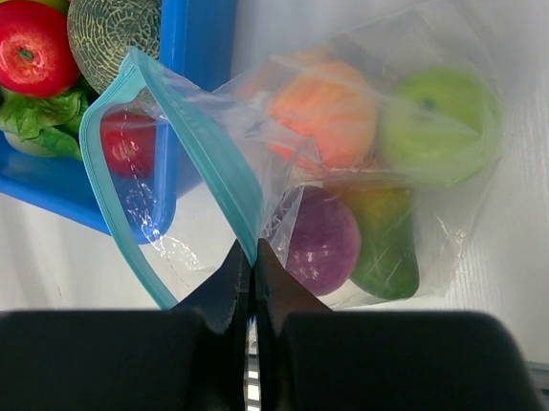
### Is the purple fruit at (325, 240) the wrong answer to 'which is more to the right in this image, the purple fruit at (325, 240) or the red fruit at (24, 33)?'
No

### Always grabbing the leftmost remaining item in view, which of the purple fruit at (325, 240) or the green apple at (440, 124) gets picked second?
The green apple

### Suppose someone rolled the green apple directly at the red fruit at (24, 33). Would it head toward the right or left of the photo?
Left

### In pixel coordinates where y counts downward from the top row, which of the green apple or the red fruit at (24, 33) has the larger y value?
The green apple

